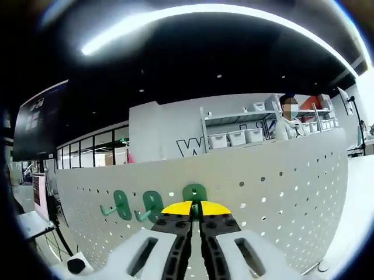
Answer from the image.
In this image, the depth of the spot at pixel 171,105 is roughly 9.4 feet.
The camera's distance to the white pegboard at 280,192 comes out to 0.4 feet.
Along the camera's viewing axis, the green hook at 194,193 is 0.4 feet out.
